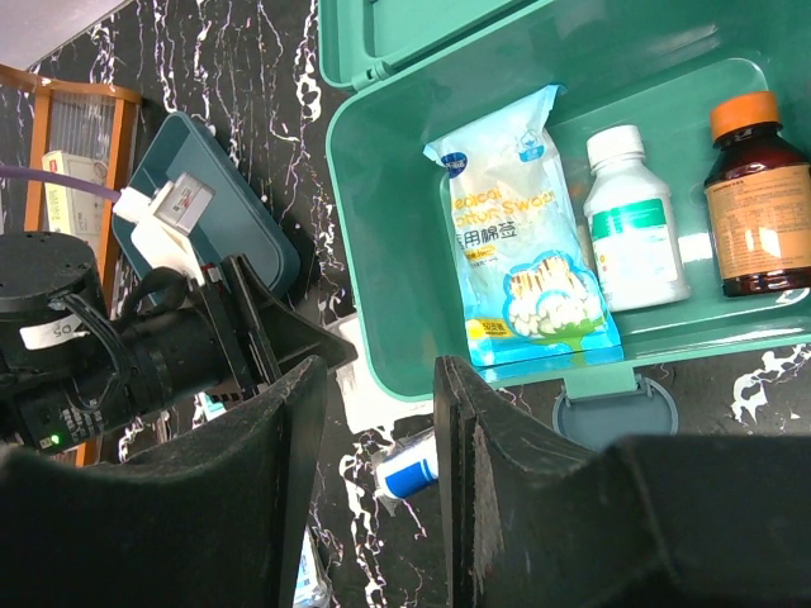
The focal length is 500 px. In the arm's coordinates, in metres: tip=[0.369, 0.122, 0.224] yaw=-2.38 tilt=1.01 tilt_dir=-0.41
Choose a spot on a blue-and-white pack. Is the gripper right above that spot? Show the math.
Blue-and-white pack: at (534, 303)
Going straight down, the gripper lands at: (539, 339)
Gap right in the picture ≈ -0.001 m
Gap up in the picture ≈ 0.021 m
Picture right, in the arm's axes = (cos(yaw), sin(yaw)) = (cos(-2.38), sin(-2.38)) = (-0.724, -0.690)
Picture up, in the arm's axes = (-sin(yaw), cos(yaw)) = (0.690, -0.724)
Move = gap right · picture right + gap up · picture up = -0.001 · (-0.724, -0.690) + 0.021 · (0.690, -0.724) = (0.015, -0.015) m
Goal = tip + move = (0.369, 0.122) + (0.015, -0.015) = (0.384, 0.107) m
Length of the move = √(0.015² + (-0.015)²) = 0.021 m
Lined up (within 0.02 m)? 0.021 ≥ 0.02, so no
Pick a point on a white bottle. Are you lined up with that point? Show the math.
White bottle: at (629, 209)
Going straight down, the gripper lands at: (539, 339)
Gap right in the picture ≈ 0.052 m
Gap up in the picture ≈ 0.071 m
Picture right, in the arm's axes = (cos(yaw), sin(yaw)) = (cos(-2.38), sin(-2.38)) = (-0.724, -0.690)
Picture up, in the arm's axes = (-sin(yaw), cos(yaw)) = (0.690, -0.724)
Move = gap right · picture right + gap up · picture up = 0.052 · (-0.724, -0.690) + 0.071 · (0.690, -0.724) = (0.011, -0.087) m
Goal = tip + move = (0.369, 0.122) + (0.011, -0.087) = (0.380, 0.035) m
Length of the move = √(0.011² + (-0.087)²) = 0.088 m
Lined up (within 0.02 m)? 0.088 ≥ 0.02, so no
